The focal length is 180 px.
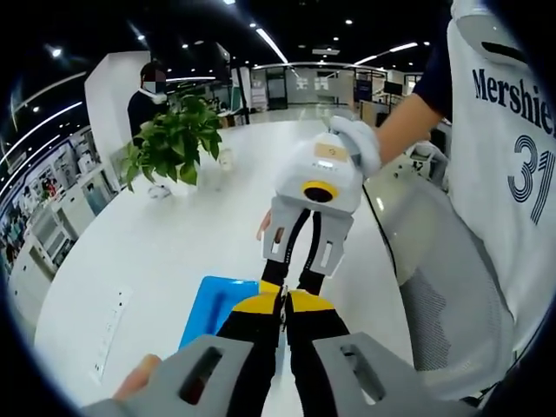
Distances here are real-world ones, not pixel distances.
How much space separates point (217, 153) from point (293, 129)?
0.841 m

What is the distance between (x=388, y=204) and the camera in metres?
1.657

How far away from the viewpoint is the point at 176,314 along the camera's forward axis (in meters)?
0.265

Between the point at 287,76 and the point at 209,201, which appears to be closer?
the point at 209,201

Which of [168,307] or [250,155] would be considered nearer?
[168,307]

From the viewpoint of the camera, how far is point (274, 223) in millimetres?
183

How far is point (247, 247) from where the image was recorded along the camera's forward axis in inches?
15.82

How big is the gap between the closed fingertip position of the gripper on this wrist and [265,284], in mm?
53

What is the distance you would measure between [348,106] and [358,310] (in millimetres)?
6555

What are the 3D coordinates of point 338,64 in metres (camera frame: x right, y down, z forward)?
(1.911, -4.809, 4.493)

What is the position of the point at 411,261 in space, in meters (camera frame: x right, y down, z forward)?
(0.281, 0.113, 0.311)

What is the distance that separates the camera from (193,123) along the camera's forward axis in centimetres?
47.6

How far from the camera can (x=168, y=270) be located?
0.350m

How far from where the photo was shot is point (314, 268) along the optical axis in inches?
6.49

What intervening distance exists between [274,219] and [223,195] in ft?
1.479

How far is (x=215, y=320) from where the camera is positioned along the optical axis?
261 millimetres

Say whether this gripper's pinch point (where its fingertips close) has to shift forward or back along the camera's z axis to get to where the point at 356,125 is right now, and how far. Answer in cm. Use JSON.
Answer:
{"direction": "forward", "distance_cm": 2.0}

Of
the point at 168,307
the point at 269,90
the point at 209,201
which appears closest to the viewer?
the point at 168,307

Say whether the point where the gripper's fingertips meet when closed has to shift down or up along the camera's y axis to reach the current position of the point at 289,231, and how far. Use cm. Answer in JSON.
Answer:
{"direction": "up", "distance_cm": 3.6}

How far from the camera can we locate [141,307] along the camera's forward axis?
263 mm

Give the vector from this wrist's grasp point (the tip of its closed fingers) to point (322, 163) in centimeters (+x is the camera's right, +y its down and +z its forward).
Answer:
(2.6, -9.1, 1.0)

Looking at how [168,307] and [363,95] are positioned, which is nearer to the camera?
[168,307]

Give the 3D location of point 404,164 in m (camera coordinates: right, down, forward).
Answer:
(1.952, -0.699, 2.367)

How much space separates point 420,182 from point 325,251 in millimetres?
306

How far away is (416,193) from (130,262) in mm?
733

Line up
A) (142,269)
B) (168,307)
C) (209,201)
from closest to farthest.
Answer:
(168,307) < (142,269) < (209,201)

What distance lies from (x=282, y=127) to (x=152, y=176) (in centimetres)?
109.3
